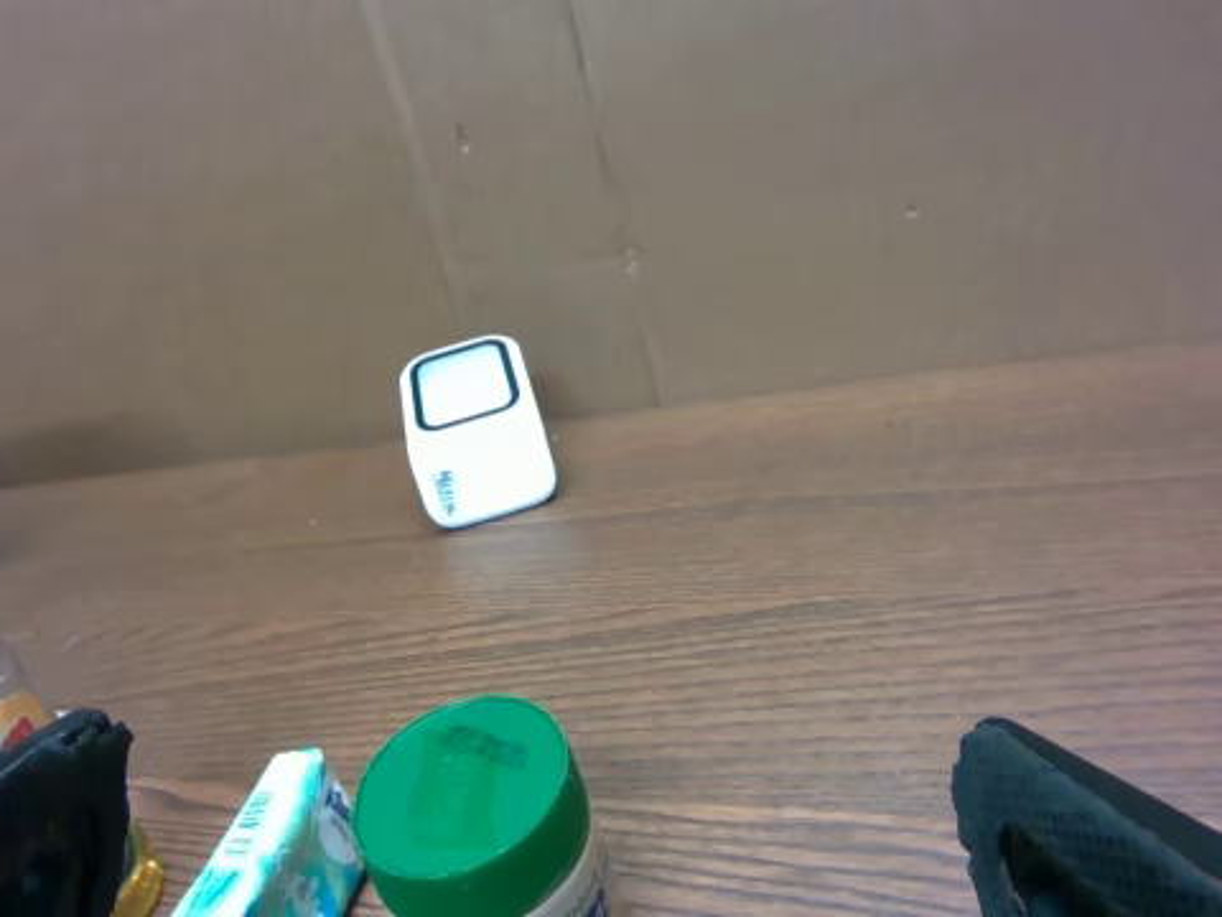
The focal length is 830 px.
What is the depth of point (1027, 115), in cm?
49.7
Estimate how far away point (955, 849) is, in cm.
26.8
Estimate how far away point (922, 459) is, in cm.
48.8
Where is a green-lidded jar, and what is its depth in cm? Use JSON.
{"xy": [477, 836], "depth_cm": 21.8}
